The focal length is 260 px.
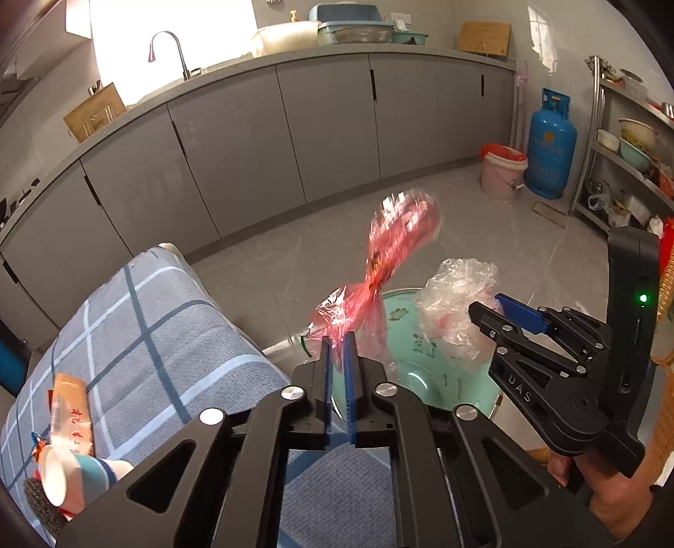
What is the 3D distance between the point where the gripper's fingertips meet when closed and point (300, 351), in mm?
666

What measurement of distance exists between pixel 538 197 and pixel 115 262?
89.41 inches

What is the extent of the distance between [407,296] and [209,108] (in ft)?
3.025

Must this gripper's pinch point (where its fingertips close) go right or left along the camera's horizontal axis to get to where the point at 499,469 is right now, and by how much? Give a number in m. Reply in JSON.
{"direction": "right", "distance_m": 0.044}

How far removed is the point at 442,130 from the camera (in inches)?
46.62

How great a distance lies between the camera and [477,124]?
123.4 cm

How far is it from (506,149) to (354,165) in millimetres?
844

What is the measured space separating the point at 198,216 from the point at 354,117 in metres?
0.790

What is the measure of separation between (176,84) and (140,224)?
0.801m

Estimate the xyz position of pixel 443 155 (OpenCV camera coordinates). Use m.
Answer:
(0.641, -0.704, 1.306)

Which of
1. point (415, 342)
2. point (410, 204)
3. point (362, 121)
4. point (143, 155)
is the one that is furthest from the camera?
point (362, 121)

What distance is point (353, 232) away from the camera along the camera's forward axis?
3.609ft

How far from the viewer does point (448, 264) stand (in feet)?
0.666

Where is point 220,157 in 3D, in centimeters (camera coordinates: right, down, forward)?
(-44.0, -46.1, 86.4)

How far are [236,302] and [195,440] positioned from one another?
3.076 ft

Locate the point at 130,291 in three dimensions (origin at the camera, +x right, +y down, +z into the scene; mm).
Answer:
(-292, 21, 289)

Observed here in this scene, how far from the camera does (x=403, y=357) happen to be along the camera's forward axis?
40.8 cm

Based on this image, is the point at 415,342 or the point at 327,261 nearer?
the point at 415,342

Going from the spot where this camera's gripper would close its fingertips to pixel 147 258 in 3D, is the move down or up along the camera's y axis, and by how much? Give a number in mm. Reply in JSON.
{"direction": "up", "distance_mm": 64}

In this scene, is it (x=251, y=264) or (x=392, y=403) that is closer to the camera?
(x=392, y=403)

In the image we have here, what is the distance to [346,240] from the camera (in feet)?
3.516

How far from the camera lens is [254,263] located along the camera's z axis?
1059mm

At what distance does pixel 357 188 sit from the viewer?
4.063ft

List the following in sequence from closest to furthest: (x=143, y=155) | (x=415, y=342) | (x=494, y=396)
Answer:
1. (x=494, y=396)
2. (x=415, y=342)
3. (x=143, y=155)

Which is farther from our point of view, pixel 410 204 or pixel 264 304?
pixel 264 304

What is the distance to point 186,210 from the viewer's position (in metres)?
0.932

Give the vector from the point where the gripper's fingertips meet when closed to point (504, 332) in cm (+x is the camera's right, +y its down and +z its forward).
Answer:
(10.9, 0.1, 0.7)
